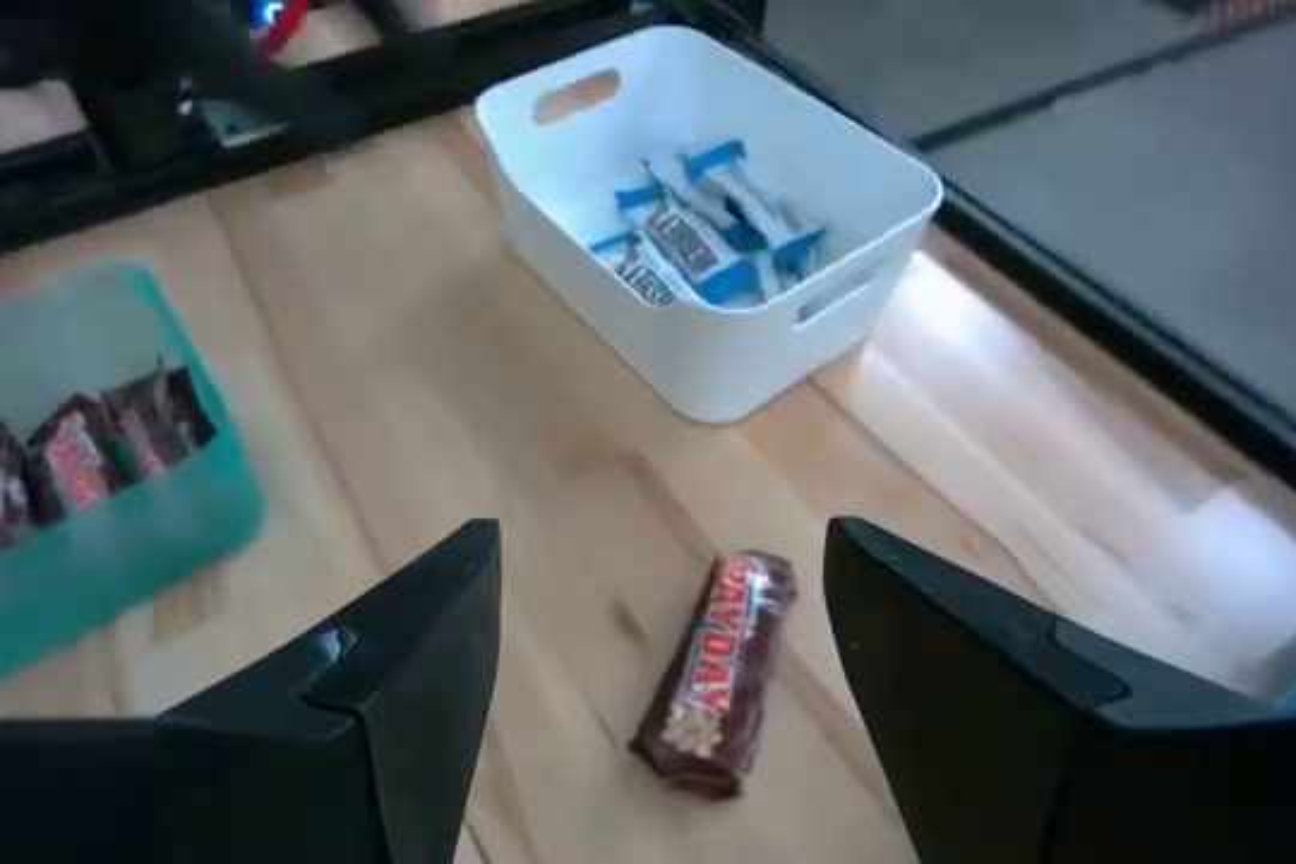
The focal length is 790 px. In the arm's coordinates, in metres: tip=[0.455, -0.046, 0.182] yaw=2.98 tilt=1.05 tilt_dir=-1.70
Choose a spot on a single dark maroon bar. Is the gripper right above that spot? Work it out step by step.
Single dark maroon bar: pixel (723, 668)
Where the gripper would land: (672, 850)
Error right in the image ≈ 0.019 m
Error up in the image ≈ 0.051 m
Image right, in the arm's axes = (cos(yaw), sin(yaw)) = (cos(2.98), sin(2.98)) = (-0.987, 0.161)
Image up, in the arm's axes = (-sin(yaw), cos(yaw)) = (-0.161, -0.987)
Move = error right * image right + error up * image up = 0.019 * (-0.987, 0.161) + 0.051 * (-0.161, -0.987) = (-0.027, -0.047) m
New position = tip + move = (0.455, -0.046) + (-0.027, -0.047) = (0.428, -0.093) m
Distance to move = sqrt((-0.027)^2 + (-0.047)^2) = 0.054 m
Lined up (within 0.02 m)? 0.054 >= 0.02, so no
